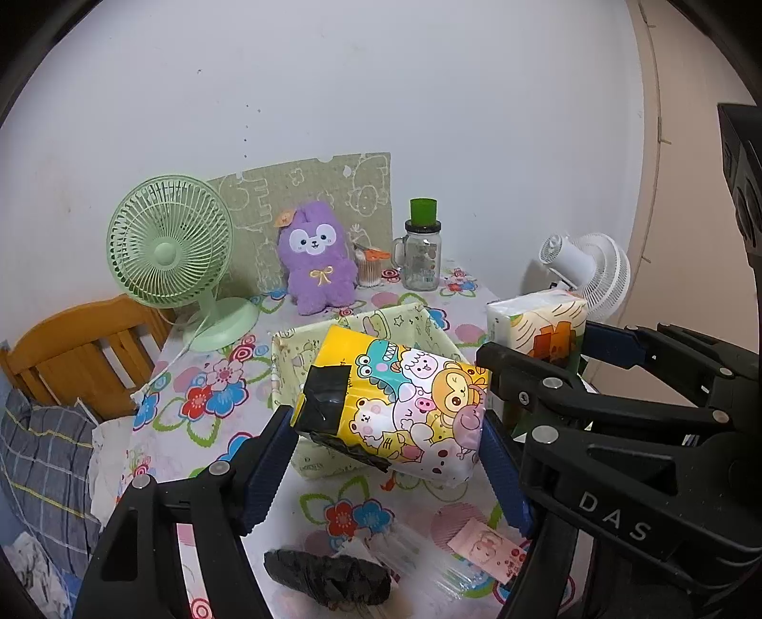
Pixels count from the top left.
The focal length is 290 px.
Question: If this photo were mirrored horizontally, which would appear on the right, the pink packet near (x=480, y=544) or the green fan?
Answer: the green fan

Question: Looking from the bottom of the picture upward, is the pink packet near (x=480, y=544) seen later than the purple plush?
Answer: no

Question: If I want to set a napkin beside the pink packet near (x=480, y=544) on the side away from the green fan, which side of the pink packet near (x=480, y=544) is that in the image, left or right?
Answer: right

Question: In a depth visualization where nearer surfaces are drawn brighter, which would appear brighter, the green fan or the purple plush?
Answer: the green fan

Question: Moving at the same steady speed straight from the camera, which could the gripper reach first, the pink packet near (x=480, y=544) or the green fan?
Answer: the pink packet

